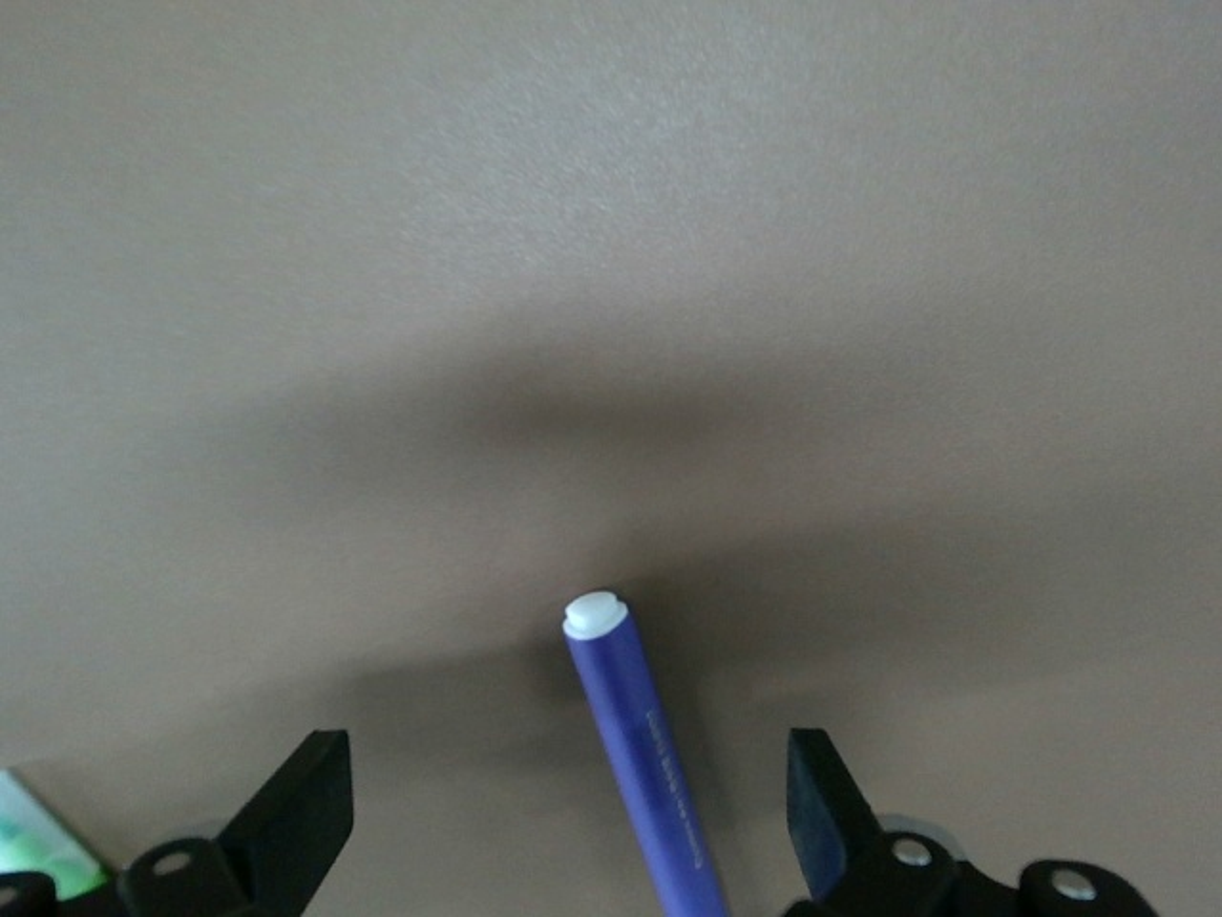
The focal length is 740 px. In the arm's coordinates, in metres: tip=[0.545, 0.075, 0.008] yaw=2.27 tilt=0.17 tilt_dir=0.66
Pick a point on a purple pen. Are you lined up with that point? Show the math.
Purple pen: pixel (648, 767)
Spot straight below the gripper: (574, 703)
Error right in the image ≈ 0.017 m
Error up in the image ≈ -0.009 m
Image right, in the arm's axes = (cos(yaw), sin(yaw)) = (cos(2.27), sin(2.27)) = (-0.644, 0.765)
Image up, in the arm's axes = (-sin(yaw), cos(yaw)) = (-0.765, -0.644)
Move = error right × image right + error up × image up = 0.017 × (-0.644, 0.765) + (-0.009) × (-0.765, -0.644) = (-0.004, 0.019) m
Goal = tip + move = (0.545, 0.075) + (-0.004, 0.019) = (0.541, 0.094) m
Distance to move = √((-0.004)² + 0.019²) = 0.019 m
Lined up (within 0.02 m)? 0.019 < 0.02, so yes
